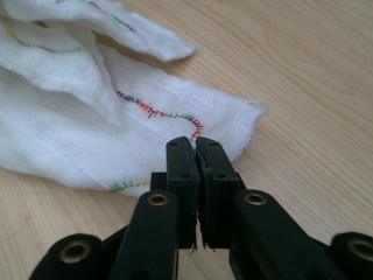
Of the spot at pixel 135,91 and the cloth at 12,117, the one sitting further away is the spot at pixel 135,91.
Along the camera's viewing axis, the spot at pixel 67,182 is 10 cm out.
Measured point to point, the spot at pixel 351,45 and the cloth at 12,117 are 22 cm apart.
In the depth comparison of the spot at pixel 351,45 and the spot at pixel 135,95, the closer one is the spot at pixel 135,95.
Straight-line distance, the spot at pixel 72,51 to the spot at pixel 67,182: 6 cm.
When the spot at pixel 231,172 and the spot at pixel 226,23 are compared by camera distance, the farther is the spot at pixel 226,23.
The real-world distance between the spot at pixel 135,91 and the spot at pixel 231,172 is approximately 9 cm.
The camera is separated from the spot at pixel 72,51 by 11 cm.
